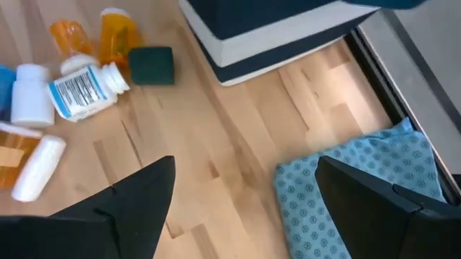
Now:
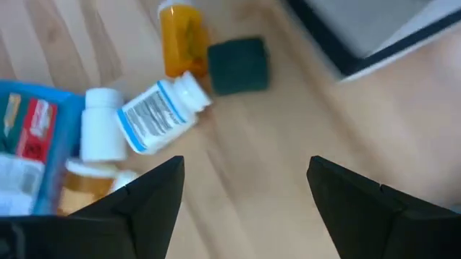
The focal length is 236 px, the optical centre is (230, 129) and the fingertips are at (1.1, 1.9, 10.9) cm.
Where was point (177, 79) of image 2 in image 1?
[105, 67]
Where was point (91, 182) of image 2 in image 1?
[18, 139]
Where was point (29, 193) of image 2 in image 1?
out of view
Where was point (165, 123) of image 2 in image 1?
[90, 98]
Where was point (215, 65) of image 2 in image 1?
[134, 62]
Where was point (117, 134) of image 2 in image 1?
[47, 102]
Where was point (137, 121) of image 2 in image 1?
[66, 93]
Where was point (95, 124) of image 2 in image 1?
[26, 92]
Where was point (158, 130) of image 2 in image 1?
[83, 102]
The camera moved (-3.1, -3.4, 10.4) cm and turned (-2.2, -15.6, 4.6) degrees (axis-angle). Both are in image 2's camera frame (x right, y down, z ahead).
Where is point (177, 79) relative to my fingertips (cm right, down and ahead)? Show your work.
Same point in image 1: (105, 67)
Lens distortion: small
Corrected for the turn = (105, 67) rotated by (2.2, 15.6, -4.6) degrees = (173, 71)
Parallax in y = 71 − 79 = -8 px, too small to triangulate
Estimated depth ≈ 21.9 cm
Right of the camera = (x − centre x) × depth ÷ focal length = (177 − 230) × 21.9 ÷ 236 = -4.9 cm
Down from the camera = (y − centre y) × depth ÷ focal length = (79 − 129) × 21.9 ÷ 236 = -4.6 cm
From the fingertips = (right, down, depth) − fingertips = (-4.9, -4.6, 21.9) − (1.1, 1.9, 10.9) = (-6.0, -6.5, 11.0) cm
Between the fingers? no
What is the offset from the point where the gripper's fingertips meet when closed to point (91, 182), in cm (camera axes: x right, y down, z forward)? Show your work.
Same point in image 1: (18, 139)
Lens distortion: small
Corrected for the turn = (18, 139) rotated by (2.2, 15.6, -4.6) degrees = (114, 141)
Parallax in y = 141 − 182 = -41 px
Pixels from centre = 141 − 129 = 12 px
Depth = (focal length × move down − pixels from centre × move ahead) ÷ parallax = (236 × (-3.4) − 12 × 10.4) ÷ (-41) = (-802.4 − 124.8) ÷ (-41) = -927.2 ÷ (-41) = 22.6 cm
Right of the camera = (x − centre x) × depth ÷ focal length = (91 − 230) × 22.6 ÷ 236 = -13.3 cm
Down from the camera = (y − centre y) × depth ÷ focal length = (182 − 129) × 22.6 ÷ 236 = 5.1 cm
From the fingertips = (right, down, depth) − fingertips = (-13.3, 5.1, 22.6) − (1.1, 1.9, 10.9) = (-14.4, 3.2, 11.7) cm
Between the fingers? no
